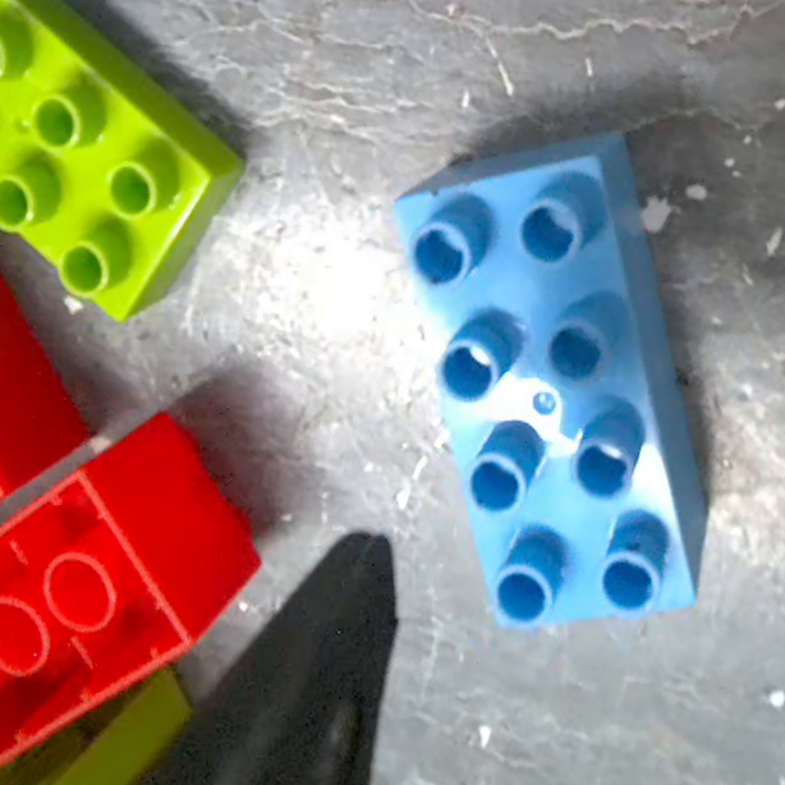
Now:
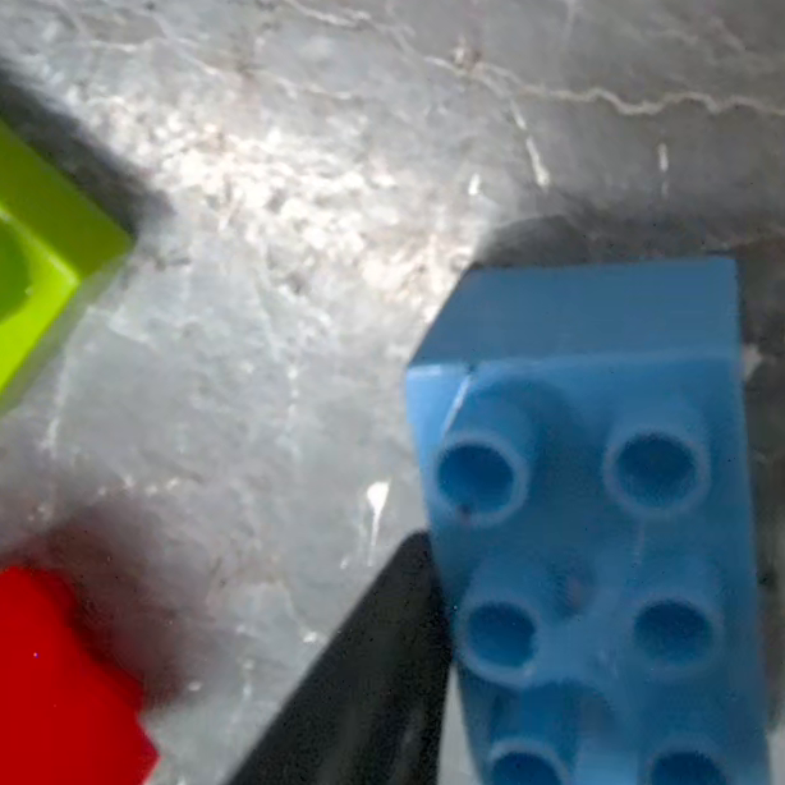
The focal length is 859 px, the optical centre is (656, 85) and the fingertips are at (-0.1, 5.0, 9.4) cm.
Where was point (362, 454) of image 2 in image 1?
[399, 311]
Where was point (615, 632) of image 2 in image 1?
[541, 366]
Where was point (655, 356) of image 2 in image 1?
[551, 168]
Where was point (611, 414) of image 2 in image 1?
[521, 204]
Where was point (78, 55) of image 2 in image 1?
[210, 37]
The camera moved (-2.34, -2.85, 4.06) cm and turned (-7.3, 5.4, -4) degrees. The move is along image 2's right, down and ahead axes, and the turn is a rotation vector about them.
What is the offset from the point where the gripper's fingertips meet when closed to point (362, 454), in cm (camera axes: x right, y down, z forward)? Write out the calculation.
In image 1: (399, 311)
Lens distortion: small
With the camera's turn undone = (399, 311) rotated by (7.3, -5.4, 4) degrees = (304, 181)
Parallax in y = 181 - 454 = -273 px
Pixels from centre = 181 - 85 = 96 px
Depth = (focal length * move down - pixels from centre * move ahead) / parallax = (859 * (-2.85) - 96 * 4.06) / (-273) = (-2448.15 - 389.76) / (-273) = -2837.91 / (-273) = 10.4 cm
Right of the camera: about -3.5 cm
Down from the camera: about 4.2 cm
From the fingertips = (right, down, depth) - fingertips = (-3.5, 4.2, 10.4) - (-0.1, 5.0, 9.4) = (-3.4, -0.8, 1.0) cm
Between the fingers? maybe
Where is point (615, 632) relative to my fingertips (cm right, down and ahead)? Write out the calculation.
In image 1: (541, 366)
Lens distortion: small
With the camera's turn undone = (541, 366) rotated by (7.3, -5.4, 4) degrees = (447, 242)
Parallax in y = 242 - 632 = -390 px
Pixels from centre = 242 - 85 = 157 px
Depth = (focal length * move down - pixels from centre * move ahead) / parallax = (859 * (-2.85) - 157 * 4.06) / (-390) = (-2448.15 - 637.42) / (-390) = -3085.57 / (-390) = 7.9 cm
Right of the camera: about -0.4 cm
Down from the camera: about 4.7 cm
From the fingertips = (right, down, depth) - fingertips = (-0.4, 4.7, 7.9) - (-0.1, 5.0, 9.4) = (-0.3, -0.3, -1.5) cm
Between the fingers? yes
